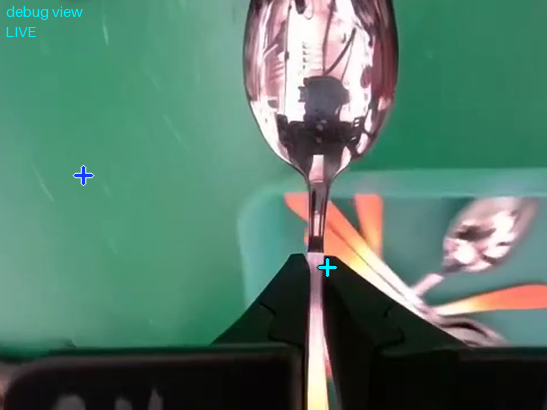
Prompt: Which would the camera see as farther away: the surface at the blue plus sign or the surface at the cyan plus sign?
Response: The surface at the blue plus sign is the more distant one.

